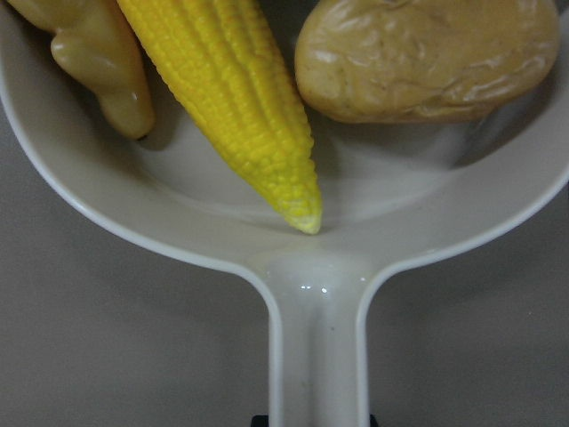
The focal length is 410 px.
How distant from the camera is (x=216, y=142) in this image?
0.531ft

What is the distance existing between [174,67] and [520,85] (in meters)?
0.12

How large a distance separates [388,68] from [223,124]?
0.06 m

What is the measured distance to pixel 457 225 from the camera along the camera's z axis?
0.15 meters

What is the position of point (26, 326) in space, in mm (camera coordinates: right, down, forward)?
(-119, 51, 190)

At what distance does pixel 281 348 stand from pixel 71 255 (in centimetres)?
11.4

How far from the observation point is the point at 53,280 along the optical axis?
0.623 feet

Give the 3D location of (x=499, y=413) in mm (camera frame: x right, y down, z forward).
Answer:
(104, 96, 201)

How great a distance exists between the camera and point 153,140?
18.8 cm

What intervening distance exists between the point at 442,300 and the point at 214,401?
0.388ft

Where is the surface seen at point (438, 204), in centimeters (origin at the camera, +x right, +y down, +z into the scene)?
(6.5, -0.5, 17.4)

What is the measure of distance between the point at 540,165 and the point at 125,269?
0.18 m

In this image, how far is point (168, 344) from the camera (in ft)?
0.63

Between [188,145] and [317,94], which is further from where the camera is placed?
[188,145]

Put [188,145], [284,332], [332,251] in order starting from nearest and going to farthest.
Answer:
[284,332] → [332,251] → [188,145]

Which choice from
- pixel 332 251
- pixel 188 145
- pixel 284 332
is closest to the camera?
pixel 284 332

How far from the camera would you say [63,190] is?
0.14m

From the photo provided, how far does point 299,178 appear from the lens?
0.16 metres

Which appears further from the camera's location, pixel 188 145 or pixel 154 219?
pixel 188 145

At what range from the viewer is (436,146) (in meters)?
0.19

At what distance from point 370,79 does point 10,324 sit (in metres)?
0.19

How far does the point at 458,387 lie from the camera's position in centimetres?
19.9

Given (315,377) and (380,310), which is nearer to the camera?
(315,377)
